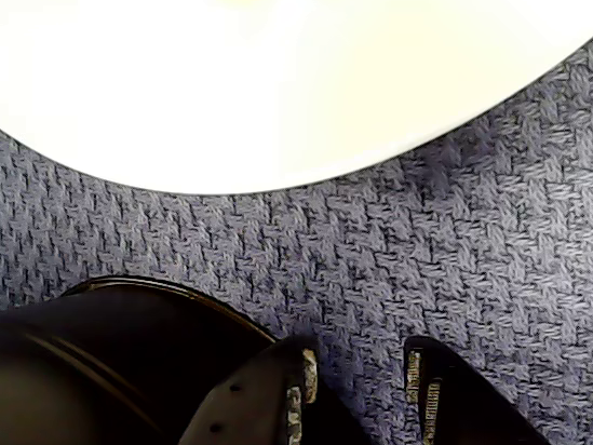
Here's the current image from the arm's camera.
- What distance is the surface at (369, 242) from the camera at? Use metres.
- around 0.134 metres
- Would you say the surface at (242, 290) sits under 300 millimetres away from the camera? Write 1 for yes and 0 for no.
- 1
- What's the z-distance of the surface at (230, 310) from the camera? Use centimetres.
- around 15.1 centimetres
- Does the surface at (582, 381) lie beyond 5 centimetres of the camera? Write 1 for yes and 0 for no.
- 1
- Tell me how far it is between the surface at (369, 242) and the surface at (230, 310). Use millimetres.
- around 42 millimetres
